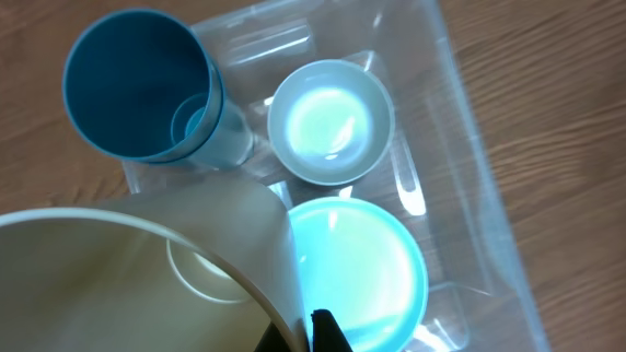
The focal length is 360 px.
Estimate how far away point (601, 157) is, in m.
0.399
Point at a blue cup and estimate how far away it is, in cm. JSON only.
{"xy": [142, 75], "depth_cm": 26.9}
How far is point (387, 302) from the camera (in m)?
0.385
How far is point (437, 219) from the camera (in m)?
0.406
